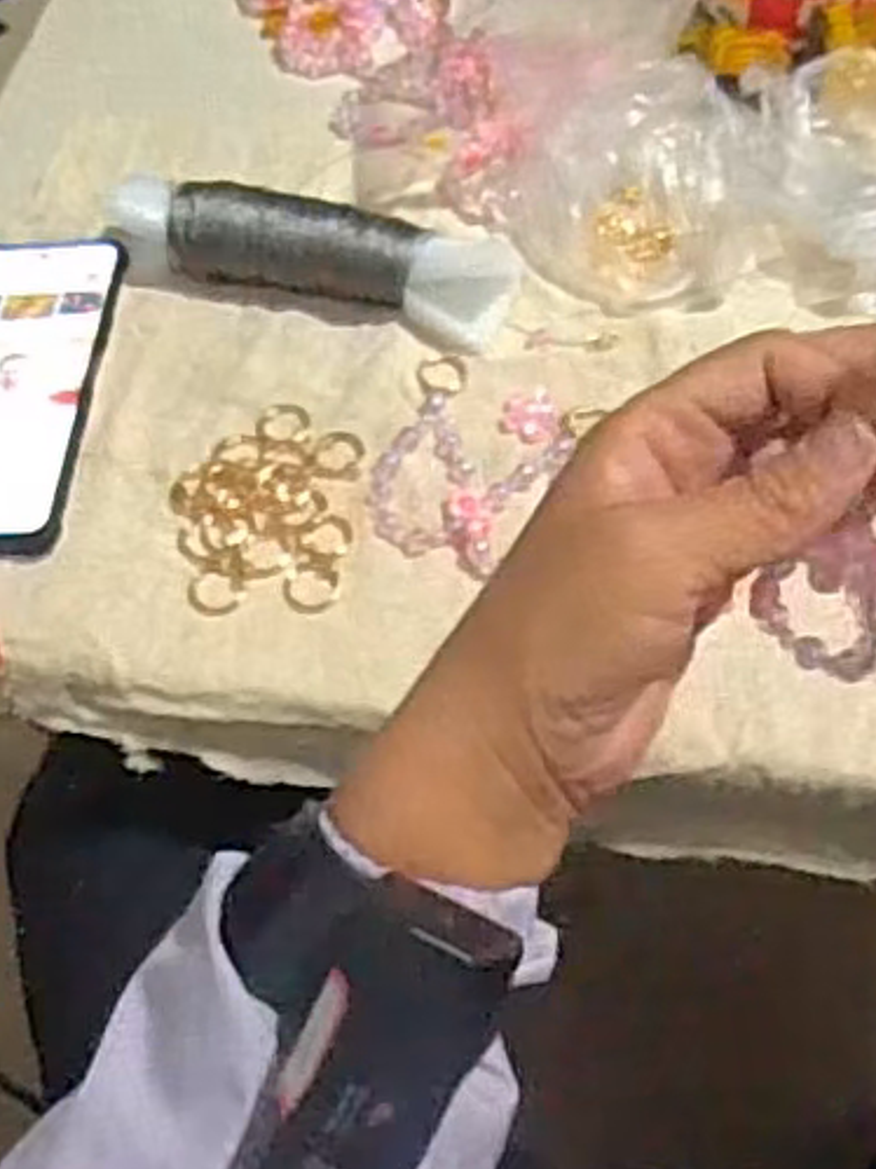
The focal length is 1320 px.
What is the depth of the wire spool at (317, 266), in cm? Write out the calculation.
Edge pixels: (111, 212), (512, 300)
Physical size ≈ 18.5 cm
Apparent size = sqrt((512 - 111)^2 + (300 - 212)^2) = 411 px
Depth = focal length * physical size / apparent size = 1320 * 18.5 / 411 = 59.4 cm
